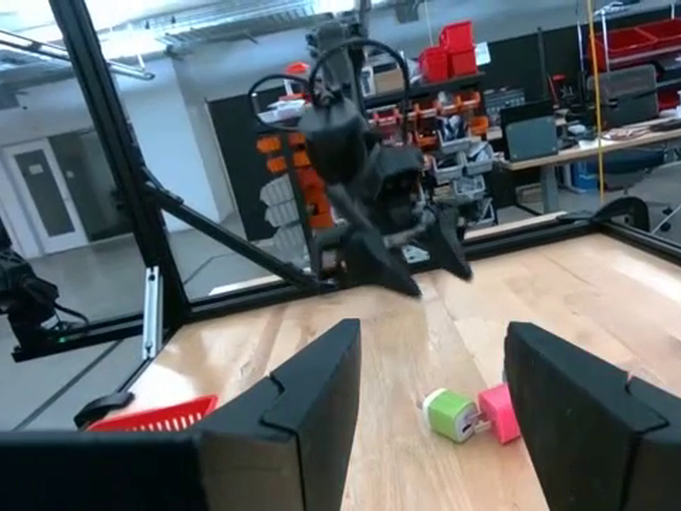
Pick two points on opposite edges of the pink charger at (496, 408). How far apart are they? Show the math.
Physical size: about 4.1 cm
Opposite edges: (491, 388), (506, 443)
Apparent size = sqrt((506 - 491)^2 + (443 - 388)^2) = 57 px
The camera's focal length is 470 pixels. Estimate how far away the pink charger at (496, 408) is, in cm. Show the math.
Distance = focal length * physical size / apparent size = 470 * 4.1 / 57 = 33.8 cm
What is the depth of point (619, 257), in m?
0.638
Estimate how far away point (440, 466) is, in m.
0.336
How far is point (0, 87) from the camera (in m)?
4.014
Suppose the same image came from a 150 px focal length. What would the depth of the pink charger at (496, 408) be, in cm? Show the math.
Distance = focal length * physical size / apparent size = 150 * 4.1 / 57 = 10.8 cm
